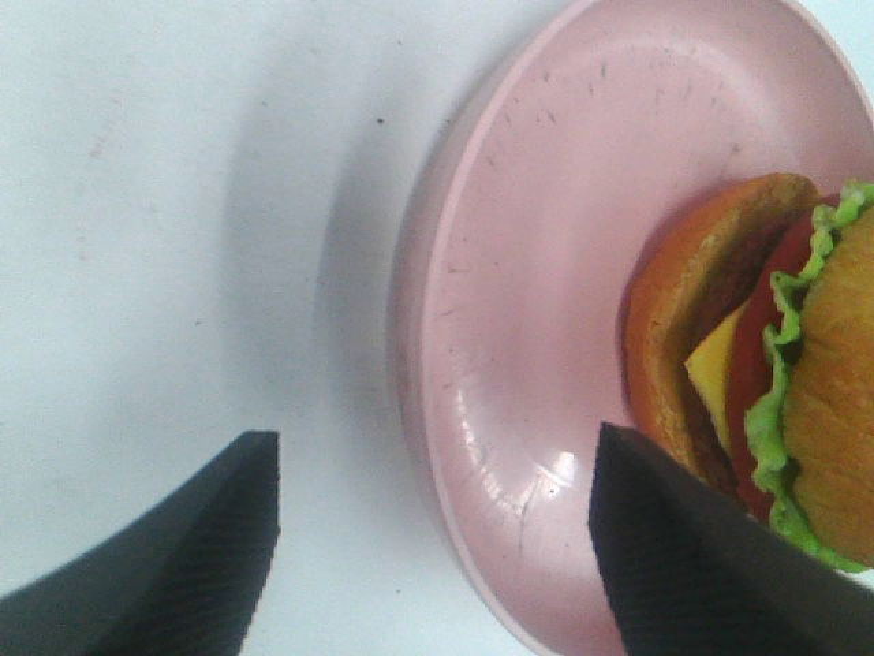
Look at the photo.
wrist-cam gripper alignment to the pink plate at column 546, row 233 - right by 3.5 cm / up by 1.9 cm
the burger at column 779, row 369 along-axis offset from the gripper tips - 5.1 cm
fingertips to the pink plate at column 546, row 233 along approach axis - 9.6 cm
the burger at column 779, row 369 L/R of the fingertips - right
